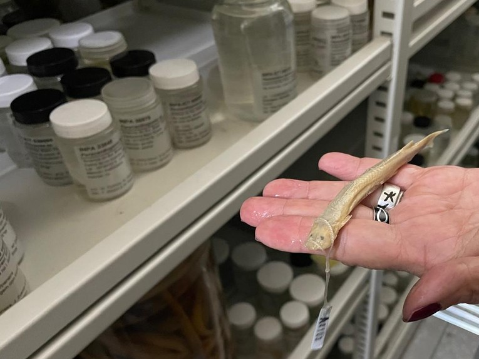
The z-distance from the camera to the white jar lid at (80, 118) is 20.8 inches.
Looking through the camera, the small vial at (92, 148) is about 21.2 inches away.
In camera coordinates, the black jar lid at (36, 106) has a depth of 22.0 inches.
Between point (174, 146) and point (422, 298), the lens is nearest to point (422, 298).
